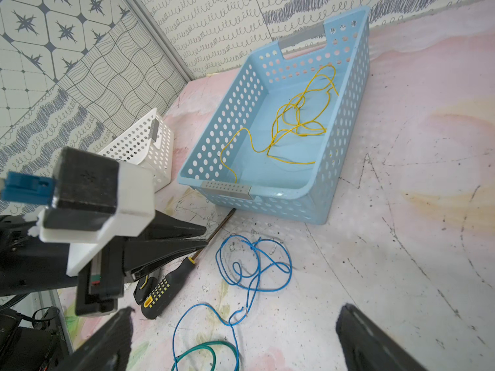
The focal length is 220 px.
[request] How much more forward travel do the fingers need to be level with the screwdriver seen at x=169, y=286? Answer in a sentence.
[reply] The gripper's remaining advance to be level with the screwdriver seen at x=169, y=286 is 15.9 centimeters.
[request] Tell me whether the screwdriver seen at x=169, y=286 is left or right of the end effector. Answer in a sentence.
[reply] For alignment with the screwdriver seen at x=169, y=286, the direction of travel is left.
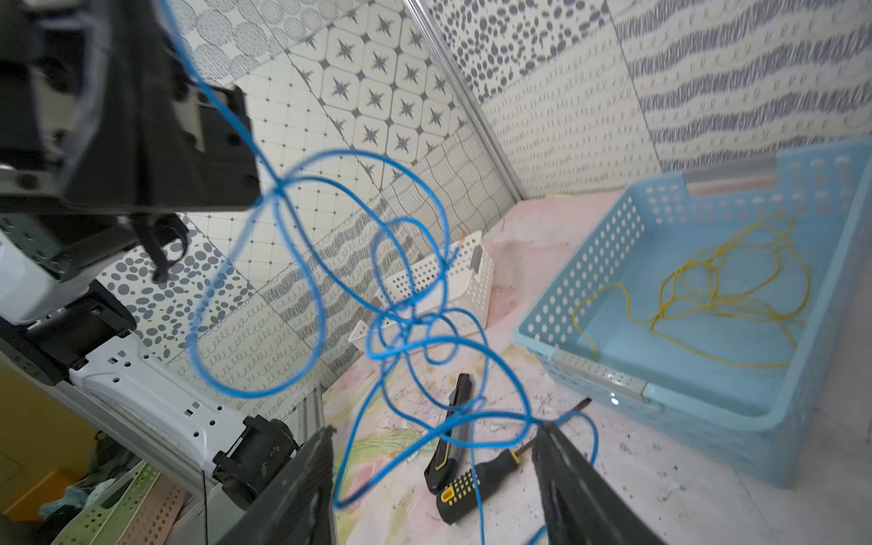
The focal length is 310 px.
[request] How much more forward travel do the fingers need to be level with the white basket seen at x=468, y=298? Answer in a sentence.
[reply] The gripper's remaining advance to be level with the white basket seen at x=468, y=298 is 35.7 centimeters.
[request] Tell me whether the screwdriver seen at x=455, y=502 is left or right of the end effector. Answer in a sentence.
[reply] For alignment with the screwdriver seen at x=455, y=502, the direction of travel is right.
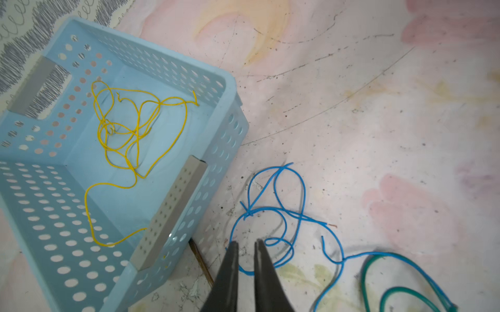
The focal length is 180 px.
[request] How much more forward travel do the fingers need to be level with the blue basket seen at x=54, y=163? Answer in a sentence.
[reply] The gripper's remaining advance to be level with the blue basket seen at x=54, y=163 is 17.9 centimeters.
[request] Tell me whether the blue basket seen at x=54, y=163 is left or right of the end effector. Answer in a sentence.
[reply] For alignment with the blue basket seen at x=54, y=163, the direction of travel is left.
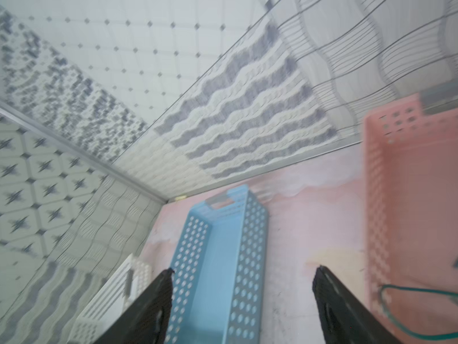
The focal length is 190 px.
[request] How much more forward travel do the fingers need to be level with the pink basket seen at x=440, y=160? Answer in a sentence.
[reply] The gripper's remaining advance to be level with the pink basket seen at x=440, y=160 is 17.7 centimeters.
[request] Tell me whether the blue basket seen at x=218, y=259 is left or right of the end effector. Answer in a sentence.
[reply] For alignment with the blue basket seen at x=218, y=259, the direction of travel is left.
